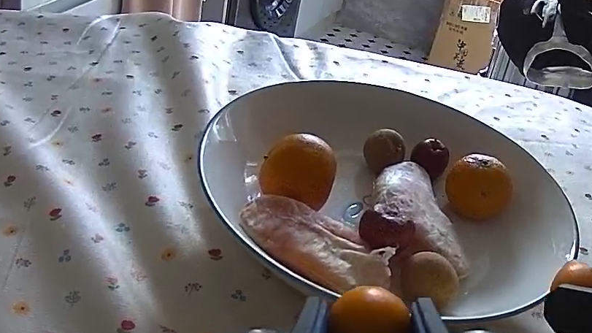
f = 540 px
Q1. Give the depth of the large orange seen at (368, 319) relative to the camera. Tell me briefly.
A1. Roughly 13.4 centimetres from the viewpoint.

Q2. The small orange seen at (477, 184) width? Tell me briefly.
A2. I'd say 3.9 centimetres.

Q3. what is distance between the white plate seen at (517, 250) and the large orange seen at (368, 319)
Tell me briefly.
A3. Roughly 17.9 centimetres.

